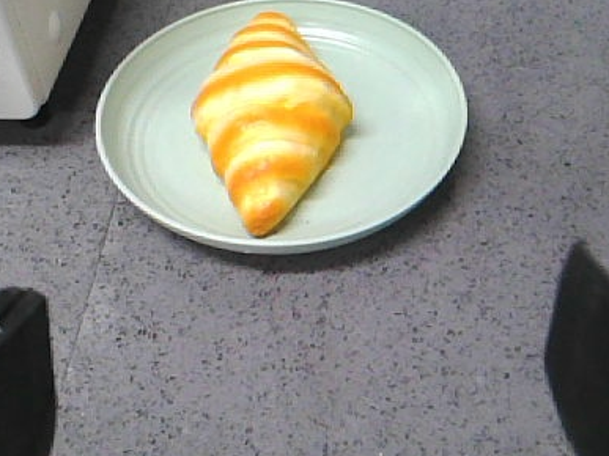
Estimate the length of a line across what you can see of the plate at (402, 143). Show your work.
Actual size ≈ 19.1 cm
Edges: (96, 125), (465, 125)
Size in the image = 465 − 96 = 369 px
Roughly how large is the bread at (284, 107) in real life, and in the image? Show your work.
Actual size ≈ 7.5 cm
Edges: (213, 162), (329, 73)
Size in the image = √((329 − 213)² + (162 − 73)²) = 146 px
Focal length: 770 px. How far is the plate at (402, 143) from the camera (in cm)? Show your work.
Distance = focal length × actual size ÷ size in the image = 770 × 19.1 ÷ 369 = 39.9 cm
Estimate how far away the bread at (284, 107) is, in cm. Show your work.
Distance = focal length × actual size ÷ size in the image = 770 × 7.5 ÷ 146 = 39.6 cm
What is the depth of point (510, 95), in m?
0.451
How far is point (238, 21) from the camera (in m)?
0.485
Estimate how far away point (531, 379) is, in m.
0.321
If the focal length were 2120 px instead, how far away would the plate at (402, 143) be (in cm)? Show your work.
Distance = focal length × actual size ÷ size in the image = 2120 × 19.1 ÷ 369 = 109.7 cm
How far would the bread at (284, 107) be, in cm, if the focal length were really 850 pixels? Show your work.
Distance = focal length × actual size ÷ size in the image = 850 × 7.5 ÷ 146 = 43.7 cm
